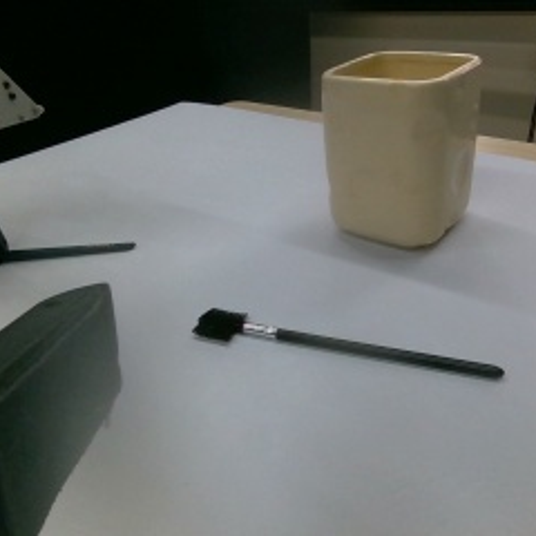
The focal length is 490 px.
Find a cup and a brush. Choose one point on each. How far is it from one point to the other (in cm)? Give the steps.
Cup: pixel (398, 94), depth ~ 26.7 cm
Brush: pixel (219, 322), depth ~ 27.5 cm
Gap across the image ~ 16.1 cm
Depth gap = 27.5 - 26.7 = 0.8 cm
Distance = sqrt(gap across the image**2 + depth gap**2) = sqrt(16.1**2 + 0.8**2) = 16.1 cm
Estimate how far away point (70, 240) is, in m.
0.382
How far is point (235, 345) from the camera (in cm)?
26.2
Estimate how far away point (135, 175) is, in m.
0.488
